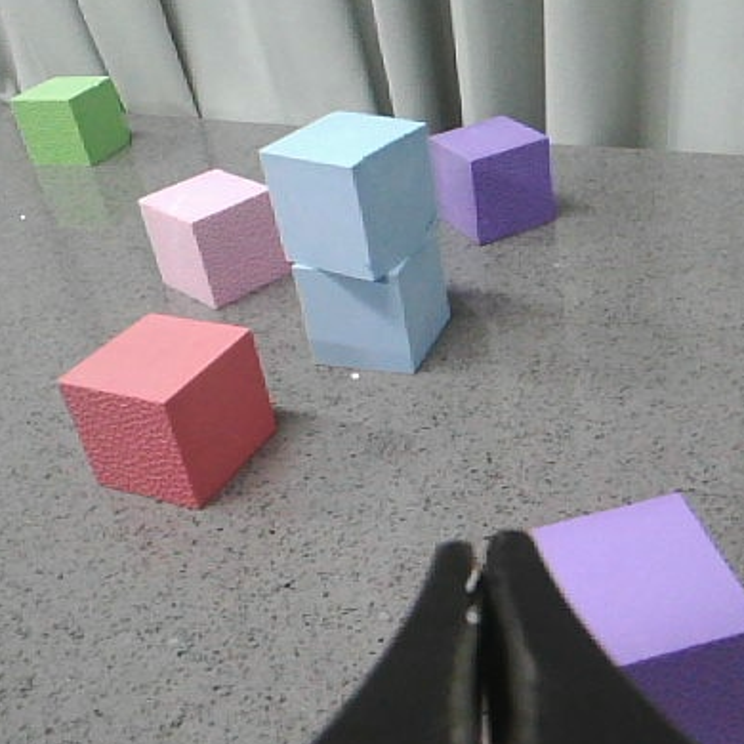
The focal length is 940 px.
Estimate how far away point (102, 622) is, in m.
0.374
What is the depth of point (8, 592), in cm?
39.3
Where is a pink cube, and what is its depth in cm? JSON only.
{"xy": [212, 231], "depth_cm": 56.3}
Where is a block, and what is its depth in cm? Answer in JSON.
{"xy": [170, 411], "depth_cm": 39.7}
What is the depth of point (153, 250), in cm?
60.7
